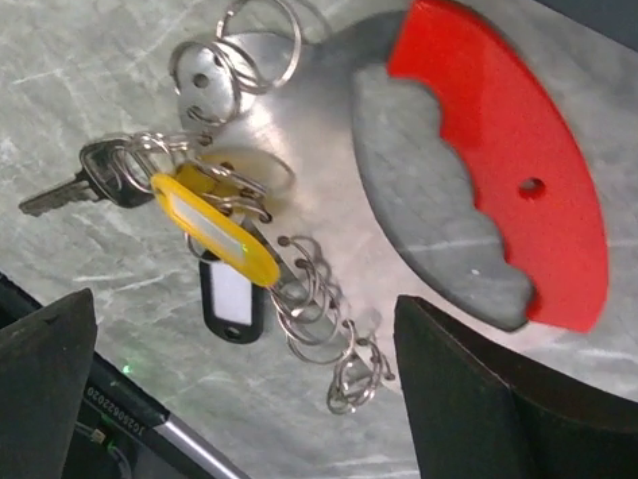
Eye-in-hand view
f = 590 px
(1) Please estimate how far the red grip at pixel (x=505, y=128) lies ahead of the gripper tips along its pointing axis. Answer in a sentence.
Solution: The fingertips would come level with the red grip at pixel (x=505, y=128) after a forward move of 3.6 cm.
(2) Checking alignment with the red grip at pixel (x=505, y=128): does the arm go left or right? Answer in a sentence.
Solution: In the photo, the red grip at pixel (x=505, y=128) is found to the right of the gripper.
